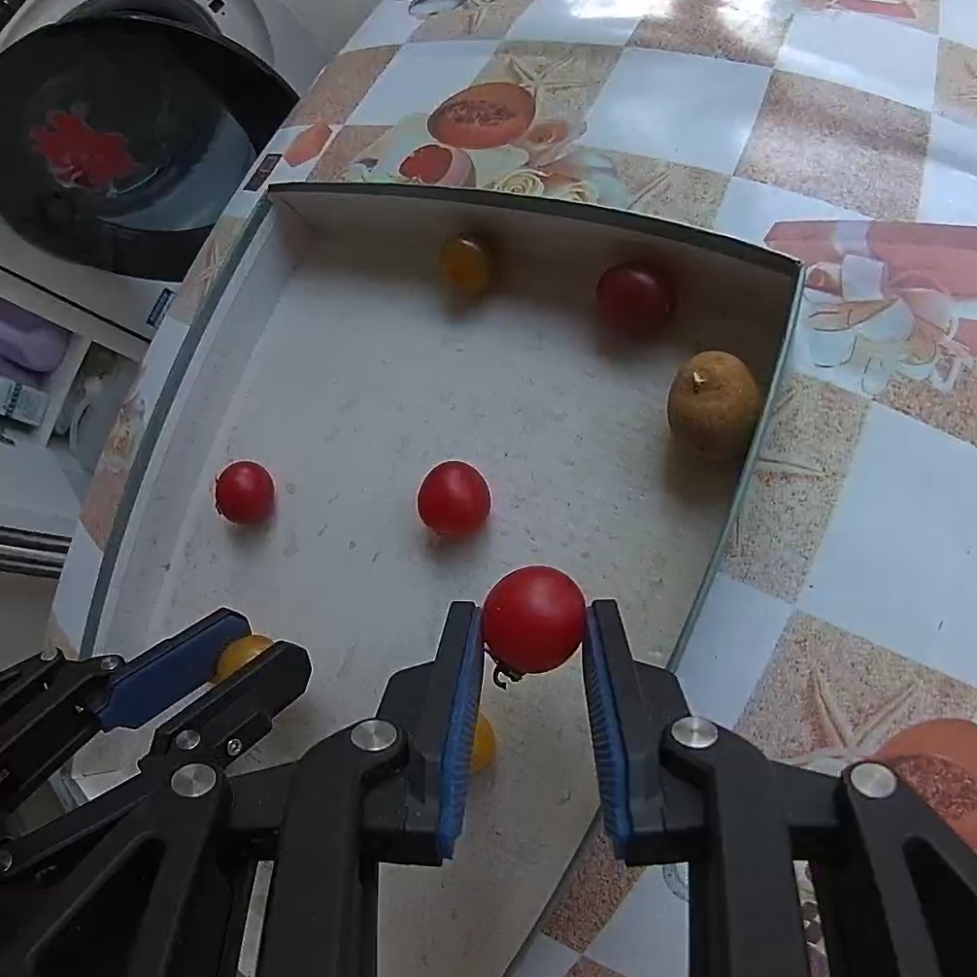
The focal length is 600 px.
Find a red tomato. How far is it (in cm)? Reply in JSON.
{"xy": [535, 620], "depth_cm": 11.4}
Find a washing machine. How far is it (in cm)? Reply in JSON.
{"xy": [88, 100], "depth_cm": 37.9}
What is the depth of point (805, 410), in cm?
15.9
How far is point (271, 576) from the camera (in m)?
0.205
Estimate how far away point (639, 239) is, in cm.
15.9
